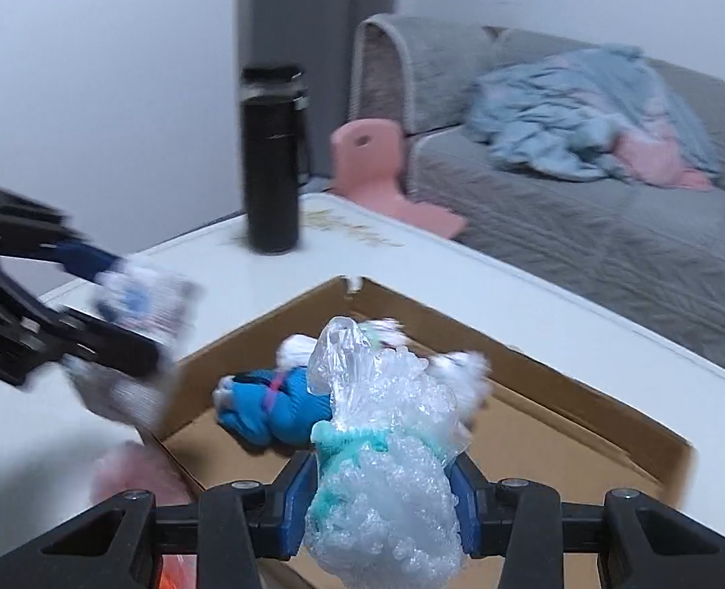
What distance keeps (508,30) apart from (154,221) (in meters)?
1.44

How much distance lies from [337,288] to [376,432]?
32.0cm

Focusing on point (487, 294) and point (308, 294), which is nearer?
point (308, 294)

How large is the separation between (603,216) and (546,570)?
1.20 m

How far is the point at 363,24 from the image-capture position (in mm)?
1354

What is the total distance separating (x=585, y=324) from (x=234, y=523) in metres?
0.48

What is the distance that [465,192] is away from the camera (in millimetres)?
1318

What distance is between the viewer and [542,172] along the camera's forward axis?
1185 millimetres

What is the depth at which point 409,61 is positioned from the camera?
132.2cm

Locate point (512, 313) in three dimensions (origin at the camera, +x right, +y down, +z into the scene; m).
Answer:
(0.154, 0.017, 0.500)

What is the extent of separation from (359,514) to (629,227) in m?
1.16

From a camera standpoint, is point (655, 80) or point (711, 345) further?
point (655, 80)

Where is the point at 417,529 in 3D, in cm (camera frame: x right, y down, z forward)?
(1.3, 5.4, 10.7)

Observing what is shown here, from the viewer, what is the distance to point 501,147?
4.107ft

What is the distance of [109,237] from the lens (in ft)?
4.54

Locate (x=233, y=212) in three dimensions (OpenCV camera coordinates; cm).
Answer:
(-45.8, -29.5, 173.5)

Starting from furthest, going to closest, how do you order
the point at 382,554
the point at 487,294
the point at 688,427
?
the point at 487,294, the point at 688,427, the point at 382,554

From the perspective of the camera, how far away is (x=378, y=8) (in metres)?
1.94

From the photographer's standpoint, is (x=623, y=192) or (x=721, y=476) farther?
(x=623, y=192)

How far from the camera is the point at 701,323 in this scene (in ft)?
3.23

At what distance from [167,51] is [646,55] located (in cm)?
155.4

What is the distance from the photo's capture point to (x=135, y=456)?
262mm

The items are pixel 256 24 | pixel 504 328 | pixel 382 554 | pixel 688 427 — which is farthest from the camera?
pixel 256 24
